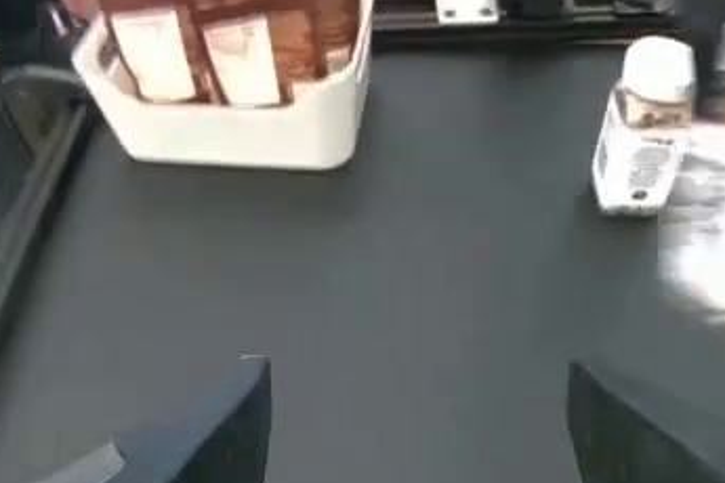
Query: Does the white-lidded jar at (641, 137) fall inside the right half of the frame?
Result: yes
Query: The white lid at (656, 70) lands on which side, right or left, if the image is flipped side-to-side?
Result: left
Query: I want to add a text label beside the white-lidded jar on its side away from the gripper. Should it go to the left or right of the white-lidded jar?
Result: right
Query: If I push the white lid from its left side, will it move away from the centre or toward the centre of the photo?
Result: away from the centre
